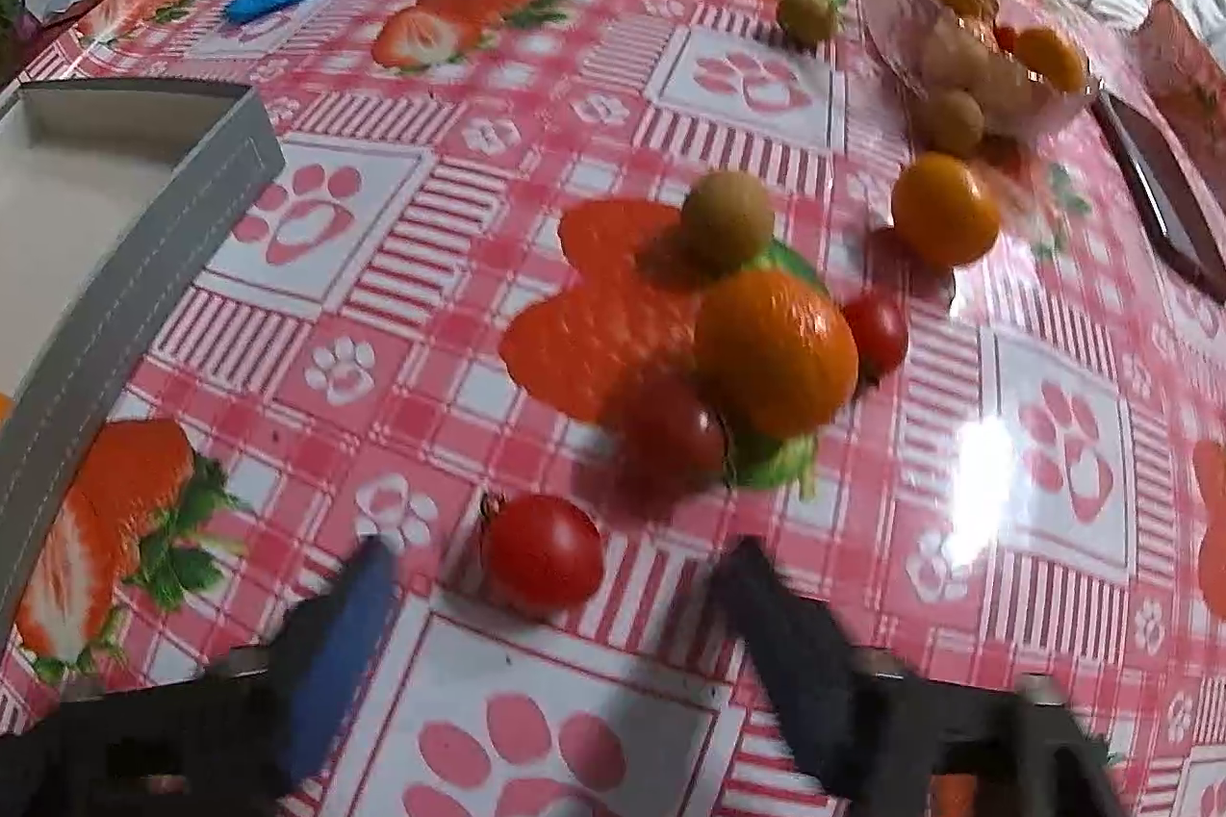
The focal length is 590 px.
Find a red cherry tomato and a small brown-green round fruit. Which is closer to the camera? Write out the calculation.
Red cherry tomato: at (544, 558), depth ≈ 10.5 cm
Small brown-green round fruit: at (726, 216), depth ≈ 14.2 cm
Compare the depths: 10.5 < 14.2
Closer to the camera: red cherry tomato
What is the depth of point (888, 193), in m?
0.17
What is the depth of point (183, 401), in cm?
14.2
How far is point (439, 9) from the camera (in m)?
0.23
